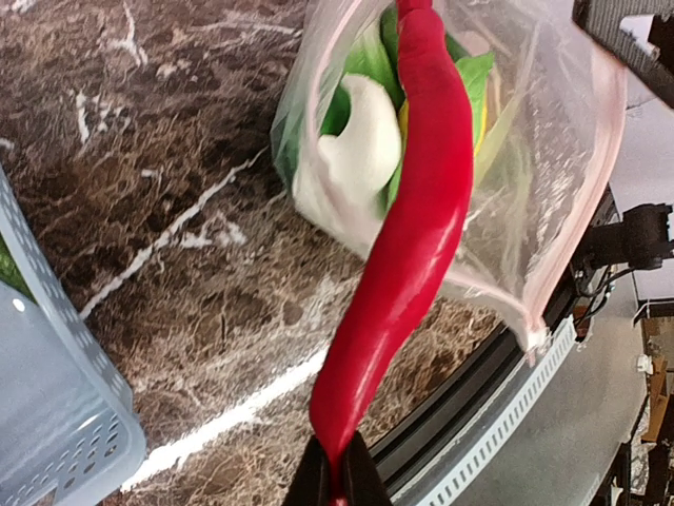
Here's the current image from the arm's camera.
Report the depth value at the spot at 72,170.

Maybe 19.0 centimeters.

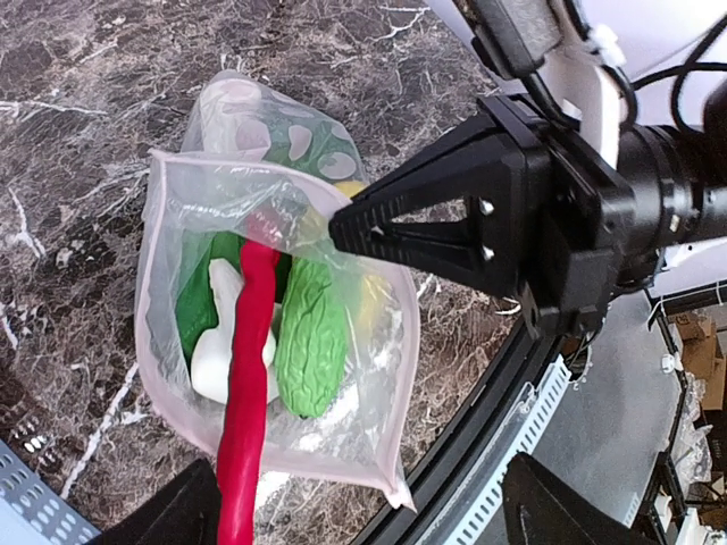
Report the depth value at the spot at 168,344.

Maybe 16.7 centimeters.

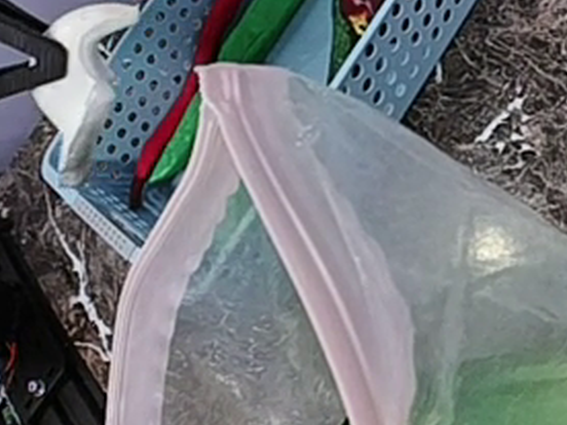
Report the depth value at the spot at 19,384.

Maybe 54.9 centimeters.

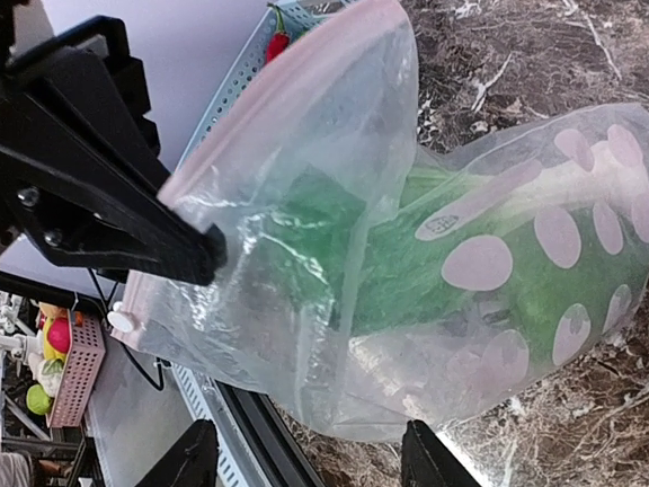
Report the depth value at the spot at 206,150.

Maybe 8.6 centimeters.

